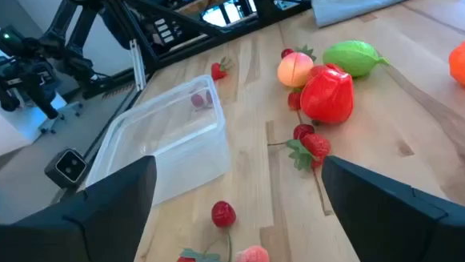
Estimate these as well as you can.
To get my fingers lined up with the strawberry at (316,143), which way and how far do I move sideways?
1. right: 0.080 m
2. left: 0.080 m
1
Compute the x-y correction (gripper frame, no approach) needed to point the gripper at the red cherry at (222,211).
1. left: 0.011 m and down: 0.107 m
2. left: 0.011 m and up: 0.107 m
1
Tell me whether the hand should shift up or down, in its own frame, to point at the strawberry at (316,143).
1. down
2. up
1
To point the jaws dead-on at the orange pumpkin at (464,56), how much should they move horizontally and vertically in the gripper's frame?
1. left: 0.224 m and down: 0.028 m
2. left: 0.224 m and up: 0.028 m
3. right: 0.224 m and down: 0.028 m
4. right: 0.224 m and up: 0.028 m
4
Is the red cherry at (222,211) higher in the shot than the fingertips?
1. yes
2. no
2
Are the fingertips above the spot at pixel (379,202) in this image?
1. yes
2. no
1
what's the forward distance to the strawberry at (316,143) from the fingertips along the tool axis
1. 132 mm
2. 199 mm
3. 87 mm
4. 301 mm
1
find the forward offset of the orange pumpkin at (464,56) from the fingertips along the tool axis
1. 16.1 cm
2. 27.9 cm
1
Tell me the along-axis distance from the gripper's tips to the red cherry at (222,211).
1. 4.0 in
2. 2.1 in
1
